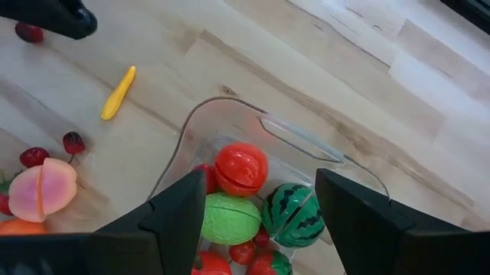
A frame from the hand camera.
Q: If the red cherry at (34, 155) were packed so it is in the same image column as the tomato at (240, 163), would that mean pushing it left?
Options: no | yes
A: no
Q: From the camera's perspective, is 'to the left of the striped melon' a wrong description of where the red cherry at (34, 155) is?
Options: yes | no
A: no
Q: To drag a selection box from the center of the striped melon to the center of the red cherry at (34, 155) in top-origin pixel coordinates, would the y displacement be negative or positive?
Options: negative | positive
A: negative
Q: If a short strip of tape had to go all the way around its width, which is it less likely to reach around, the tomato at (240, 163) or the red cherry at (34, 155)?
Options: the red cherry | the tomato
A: the tomato
